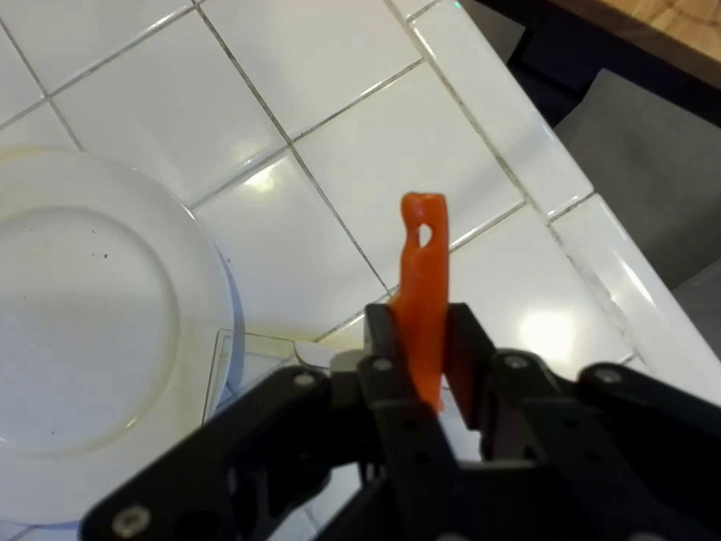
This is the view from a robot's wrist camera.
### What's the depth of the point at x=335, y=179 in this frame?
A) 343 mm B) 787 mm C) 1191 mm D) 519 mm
A)

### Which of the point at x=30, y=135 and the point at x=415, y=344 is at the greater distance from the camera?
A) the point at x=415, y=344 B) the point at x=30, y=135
B)

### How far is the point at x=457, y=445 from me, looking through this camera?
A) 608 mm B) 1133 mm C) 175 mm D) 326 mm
D)

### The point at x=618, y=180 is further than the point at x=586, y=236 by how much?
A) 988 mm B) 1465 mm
A)

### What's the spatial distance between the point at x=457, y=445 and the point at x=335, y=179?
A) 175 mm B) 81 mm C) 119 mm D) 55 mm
A)

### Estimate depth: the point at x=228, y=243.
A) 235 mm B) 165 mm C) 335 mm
C)

